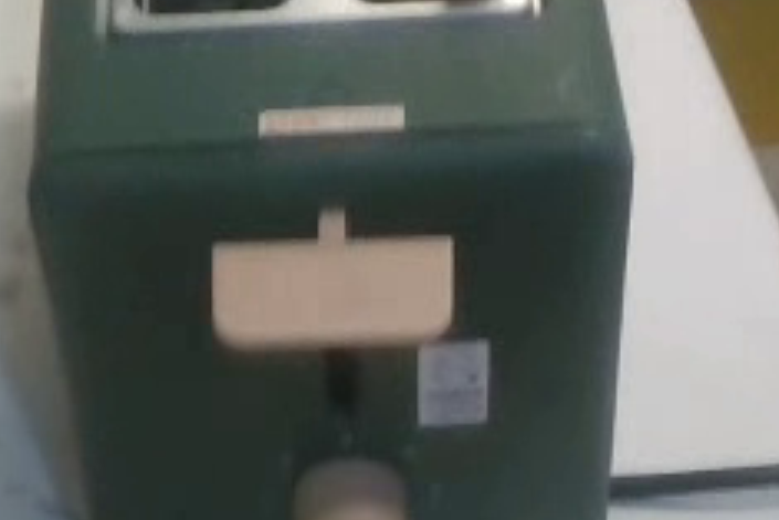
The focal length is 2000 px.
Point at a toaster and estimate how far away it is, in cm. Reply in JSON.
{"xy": [326, 207], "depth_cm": 41.8}
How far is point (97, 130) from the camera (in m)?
0.414
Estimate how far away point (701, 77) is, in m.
0.654
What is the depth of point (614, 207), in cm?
42.2
